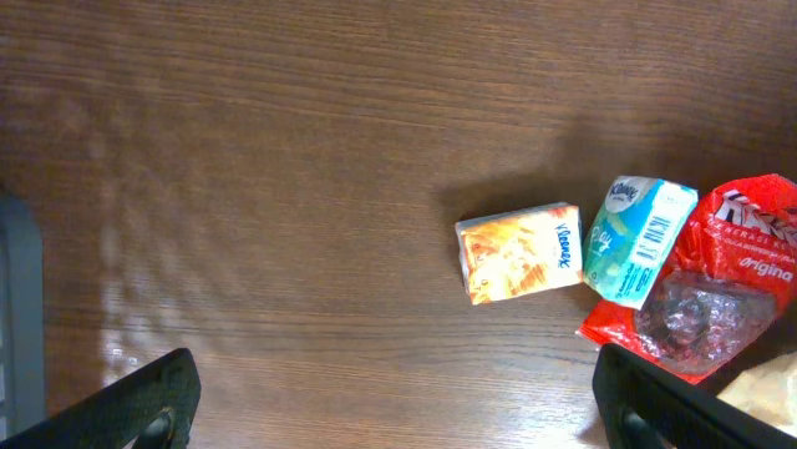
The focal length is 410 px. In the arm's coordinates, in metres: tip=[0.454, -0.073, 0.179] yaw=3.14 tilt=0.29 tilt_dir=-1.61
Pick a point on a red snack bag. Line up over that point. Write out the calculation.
Red snack bag: pixel (726, 284)
Spot straight below the gripper: (396, 228)
Error right in the image ≈ 0.209 m
Error up in the image ≈ -0.030 m
Image right, in the arm's axes = (cos(yaw), sin(yaw)) = (cos(3.14), sin(3.14)) = (-1.000, 0.002)
Image up, in the arm's axes = (-sin(yaw), cos(yaw)) = (-0.002, -1.000)
Move = error right × image right + error up × image up = 0.209 × (-1.000, 0.002) + (-0.030) × (-0.002, -1.000) = (-0.209, 0.030) m
Target = tip + move = (0.454, -0.073) + (-0.209, 0.030) = (0.245, -0.043) m
Distance to move = √((-0.209)² + 0.030²) = 0.211 m
Lined up to begin with (within 0.02 m)? 0.211 ≥ 0.02, so no
